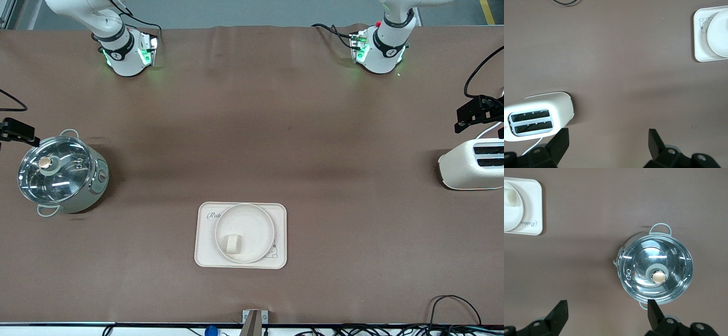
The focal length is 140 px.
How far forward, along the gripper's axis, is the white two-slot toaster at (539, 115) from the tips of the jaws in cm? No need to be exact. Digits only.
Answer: 33
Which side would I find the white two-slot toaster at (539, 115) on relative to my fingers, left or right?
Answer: left
